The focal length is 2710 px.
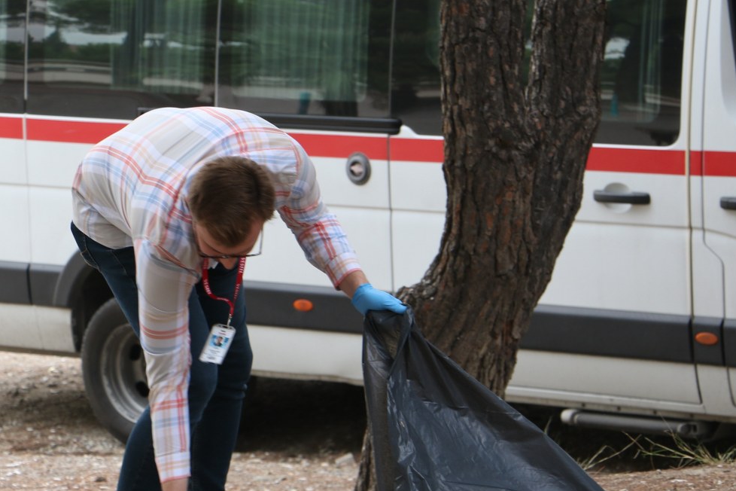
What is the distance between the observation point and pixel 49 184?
13.3 meters

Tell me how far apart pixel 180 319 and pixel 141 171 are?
413mm

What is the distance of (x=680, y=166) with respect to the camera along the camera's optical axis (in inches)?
448

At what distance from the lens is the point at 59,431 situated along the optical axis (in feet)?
48.2

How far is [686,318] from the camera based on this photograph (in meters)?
11.5

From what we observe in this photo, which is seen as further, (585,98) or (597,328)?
(597,328)

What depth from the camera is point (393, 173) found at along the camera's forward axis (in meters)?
12.3

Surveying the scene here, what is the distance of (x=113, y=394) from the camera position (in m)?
13.9

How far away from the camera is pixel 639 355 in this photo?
38.5ft

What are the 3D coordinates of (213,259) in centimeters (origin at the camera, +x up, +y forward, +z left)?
(-4, 682, 39)

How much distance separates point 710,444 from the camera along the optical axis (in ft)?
43.4

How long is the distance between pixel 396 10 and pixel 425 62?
11.6 inches

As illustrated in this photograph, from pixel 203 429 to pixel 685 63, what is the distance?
4090 mm

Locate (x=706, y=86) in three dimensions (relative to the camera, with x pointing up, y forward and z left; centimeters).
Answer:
(66, 1131, -140)

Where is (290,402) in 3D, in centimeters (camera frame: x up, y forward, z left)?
(-92, 1587, 46)

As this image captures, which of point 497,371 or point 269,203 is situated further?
point 497,371

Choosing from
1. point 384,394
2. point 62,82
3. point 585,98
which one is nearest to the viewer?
point 384,394

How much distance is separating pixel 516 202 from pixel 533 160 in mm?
156

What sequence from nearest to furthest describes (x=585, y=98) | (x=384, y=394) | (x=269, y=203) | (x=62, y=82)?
1. (x=269, y=203)
2. (x=384, y=394)
3. (x=585, y=98)
4. (x=62, y=82)

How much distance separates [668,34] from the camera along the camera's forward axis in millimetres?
11486

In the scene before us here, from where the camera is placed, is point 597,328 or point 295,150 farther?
point 597,328

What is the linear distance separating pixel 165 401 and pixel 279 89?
5961 millimetres

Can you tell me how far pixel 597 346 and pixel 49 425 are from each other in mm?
4157
